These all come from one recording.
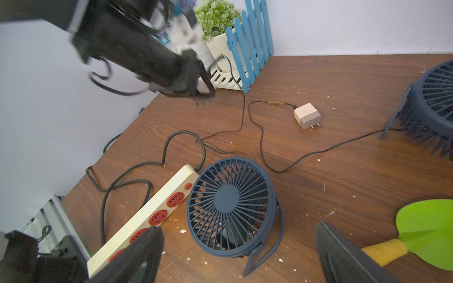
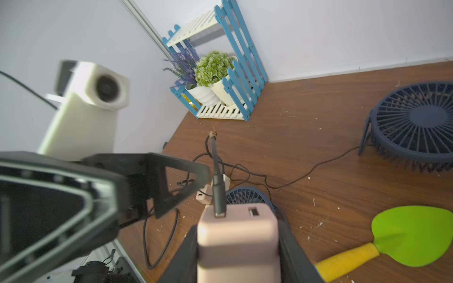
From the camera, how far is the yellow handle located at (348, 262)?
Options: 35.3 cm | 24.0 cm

24.0 cm

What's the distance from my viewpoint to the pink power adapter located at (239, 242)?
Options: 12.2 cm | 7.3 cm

7.3 cm

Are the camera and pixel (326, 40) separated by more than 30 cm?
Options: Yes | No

Yes

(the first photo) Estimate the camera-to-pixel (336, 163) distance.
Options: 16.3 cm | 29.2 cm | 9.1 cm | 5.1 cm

29.2 cm

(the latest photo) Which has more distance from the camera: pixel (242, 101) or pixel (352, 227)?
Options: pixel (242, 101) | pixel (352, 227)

pixel (242, 101)

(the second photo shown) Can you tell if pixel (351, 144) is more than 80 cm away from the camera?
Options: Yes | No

No

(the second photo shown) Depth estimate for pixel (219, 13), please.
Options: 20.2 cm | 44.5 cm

44.5 cm

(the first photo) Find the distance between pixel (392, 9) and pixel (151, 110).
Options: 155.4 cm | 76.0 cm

76.0 cm

